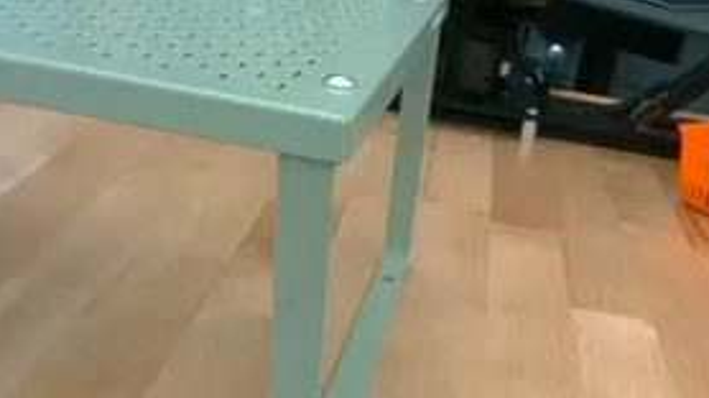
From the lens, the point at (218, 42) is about 29 cm away.
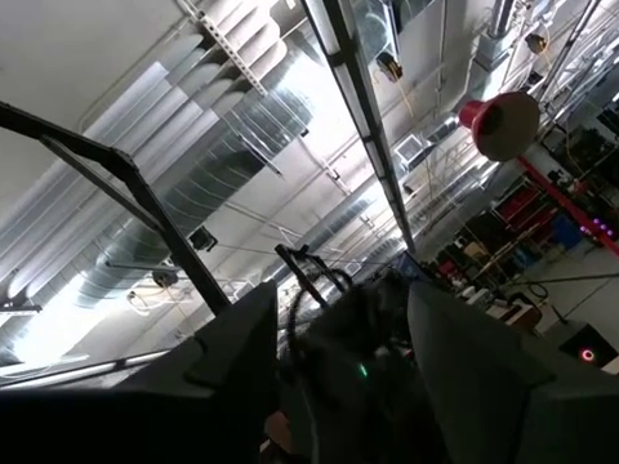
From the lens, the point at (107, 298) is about 311 cm away.
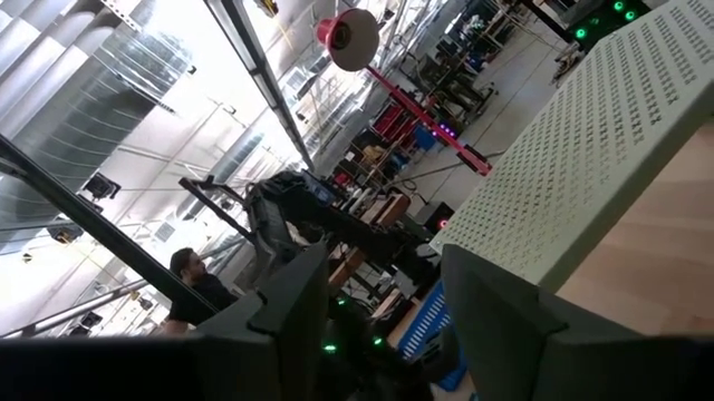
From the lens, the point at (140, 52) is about 236 cm away.
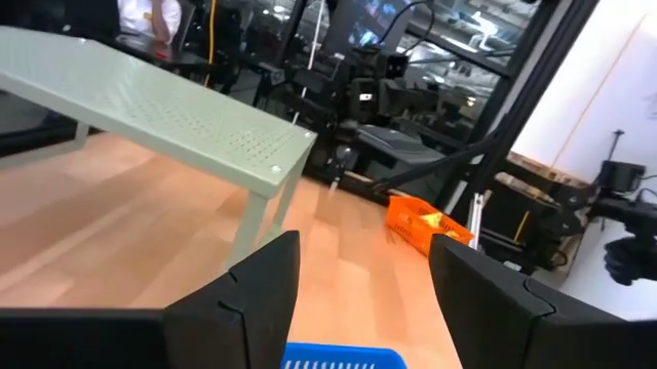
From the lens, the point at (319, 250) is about 56 cm away.
